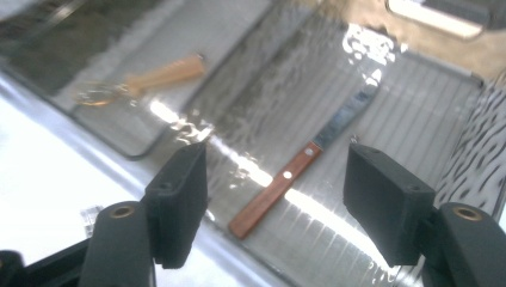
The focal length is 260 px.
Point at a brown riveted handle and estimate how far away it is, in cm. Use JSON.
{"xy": [246, 219], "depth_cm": 20.0}
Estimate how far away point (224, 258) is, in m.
0.199
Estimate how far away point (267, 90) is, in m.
0.228
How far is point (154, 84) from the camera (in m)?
0.262
